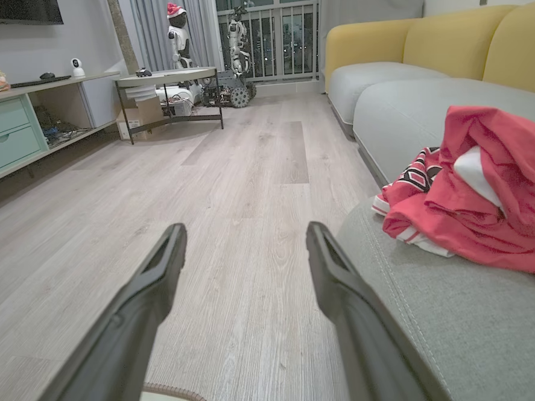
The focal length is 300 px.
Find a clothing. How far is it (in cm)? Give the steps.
Position in the image: (513, 236)
Opposite edges: (481, 264), (527, 119)
Span in the image = √((527 - 481)² + (264 - 119)²) = 152 px
True span ≈ 15.4 cm
Distance = focal length × true span / span in the image = 300 × 15.4 / 152 = 30.4 cm
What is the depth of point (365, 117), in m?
1.446
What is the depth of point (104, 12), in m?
2.922
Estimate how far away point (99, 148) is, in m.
2.410
